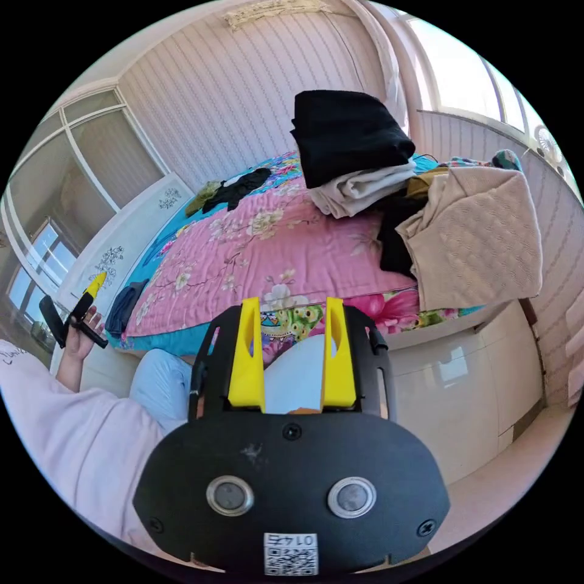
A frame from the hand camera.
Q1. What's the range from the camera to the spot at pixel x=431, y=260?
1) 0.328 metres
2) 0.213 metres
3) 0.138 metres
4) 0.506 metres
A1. 1

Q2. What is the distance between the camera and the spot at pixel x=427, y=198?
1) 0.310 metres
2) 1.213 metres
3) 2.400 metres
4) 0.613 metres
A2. 1

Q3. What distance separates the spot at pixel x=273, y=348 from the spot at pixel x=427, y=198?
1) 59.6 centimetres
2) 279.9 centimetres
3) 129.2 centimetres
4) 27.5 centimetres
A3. 1

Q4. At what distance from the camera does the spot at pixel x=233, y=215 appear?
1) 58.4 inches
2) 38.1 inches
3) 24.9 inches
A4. 2

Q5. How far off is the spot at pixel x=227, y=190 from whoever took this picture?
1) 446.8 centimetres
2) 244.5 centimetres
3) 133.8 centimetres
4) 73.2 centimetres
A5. 3

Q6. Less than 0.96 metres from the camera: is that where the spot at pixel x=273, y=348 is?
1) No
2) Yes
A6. 2

